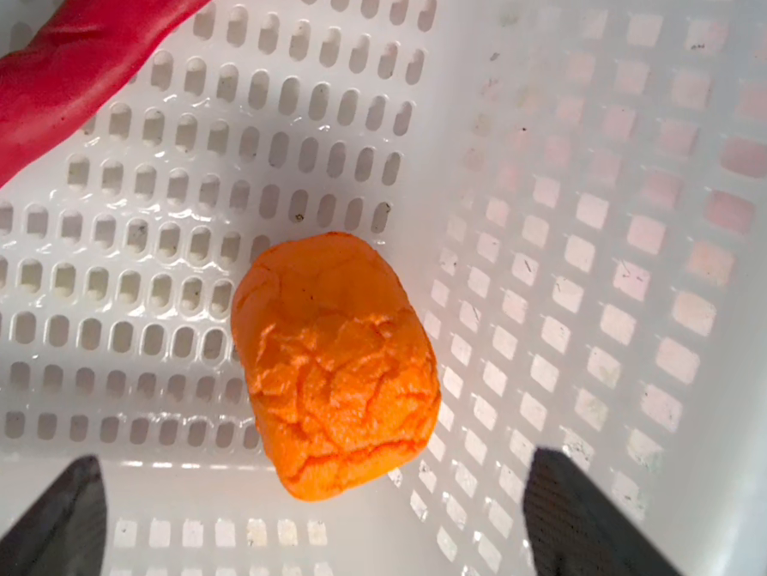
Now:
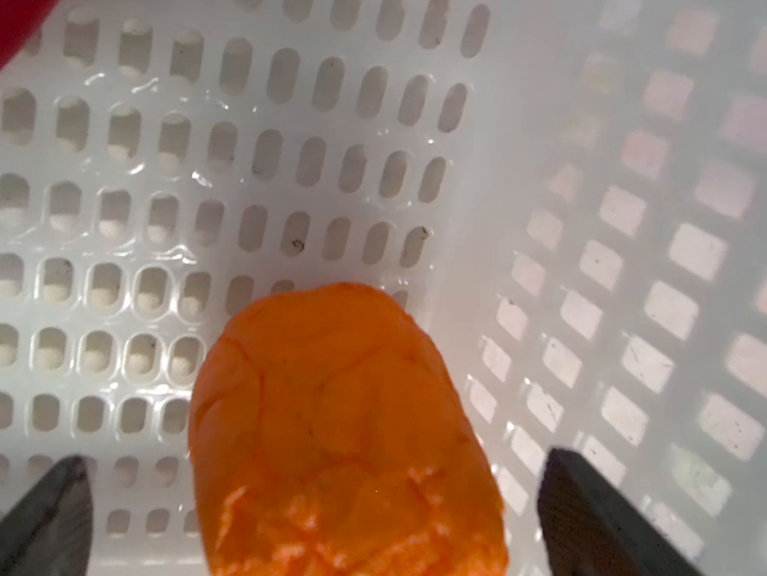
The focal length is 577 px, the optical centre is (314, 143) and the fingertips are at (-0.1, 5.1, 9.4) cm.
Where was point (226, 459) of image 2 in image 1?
[261, 313]
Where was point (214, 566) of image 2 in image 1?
[253, 375]
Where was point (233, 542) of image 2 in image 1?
[267, 357]
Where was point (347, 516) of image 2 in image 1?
[333, 340]
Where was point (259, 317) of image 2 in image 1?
[276, 250]
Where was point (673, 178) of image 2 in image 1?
[572, 163]
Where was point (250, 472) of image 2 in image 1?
[275, 318]
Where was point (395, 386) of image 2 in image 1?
[363, 278]
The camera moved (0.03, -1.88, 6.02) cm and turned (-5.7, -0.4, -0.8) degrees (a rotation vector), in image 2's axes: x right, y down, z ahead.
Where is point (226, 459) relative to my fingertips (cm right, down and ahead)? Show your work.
Match in image 1: (261, 313)
Lens distortion: small
Without the rotation = (261, 313) rotated by (5.7, 0.4, 0.8) degrees = (264, 251)
Disparity in y = 251 - 459 = -208 px
Pixels from centre = 251 - 143 = 108 px
Depth = (focal length * move down - pixels from centre * move ahead) / disparity = (577 * (-1.88) - 108 * 6.02) / (-208) = (-1084.76 - 650.16) / (-208) = -1734.92 / (-208) = 8.3 cm
Right of the camera ≈ -1.3 cm
Down from the camera ≈ 4.2 cm
Offset = (right, down, depth) - fingertips = (-1.3, 4.2, 8.3) - (-0.1, 5.1, 9.4) = (-1.2, -0.9, -1.1) cm
Between the fingers? maybe
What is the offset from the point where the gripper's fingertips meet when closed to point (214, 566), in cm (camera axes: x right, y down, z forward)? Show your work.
Match in image 1: (253, 375)
Lens distortion: small
Without the rotation = (253, 375) rotated by (5.7, 0.4, 0.8) degrees = (256, 310)
Disparity in y = 310 - 566 = -256 px
Pixels from centre = 310 - 143 = 167 px
Depth = (focal length * move down - pixels from centre * move ahead) / disparity = (577 * (-1.88) - 167 * 6.02) / (-256) = (-1084.76 - 1005.34) / (-256) = -2090.1 / (-256) = 8.2 cm
Right of the camera ≈ -1.4 cm
Down from the camera ≈ 5.5 cm
Offset = (right, down, depth) - fingertips = (-1.4, 5.5, 8.2) - (-0.1, 5.1, 9.4) = (-1.3, 0.4, -1.2) cm
Between the fingers? yes
